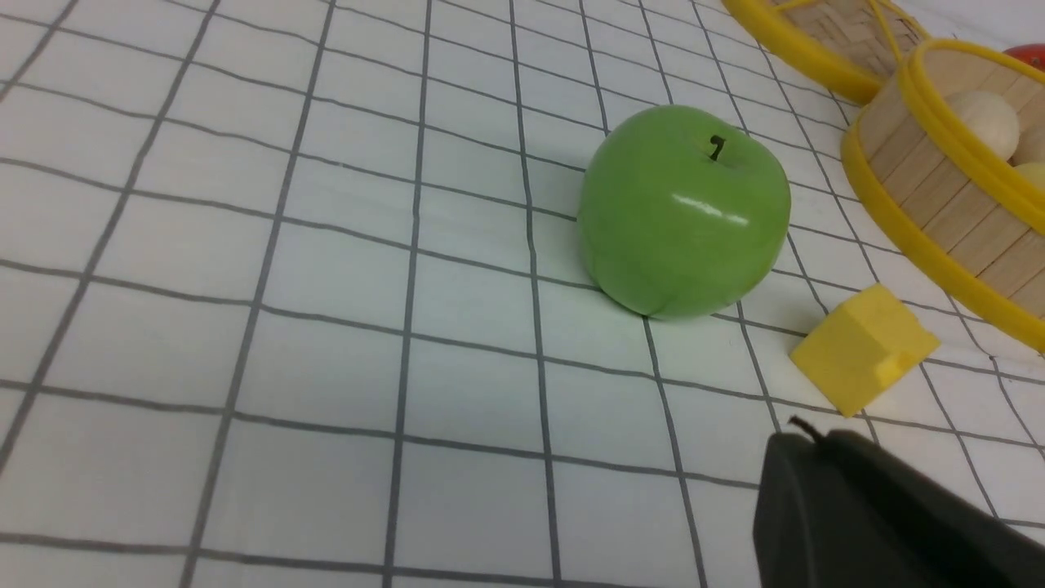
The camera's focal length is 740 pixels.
The green apple at (x=684, y=210) is approximately 0.07 metres in width.
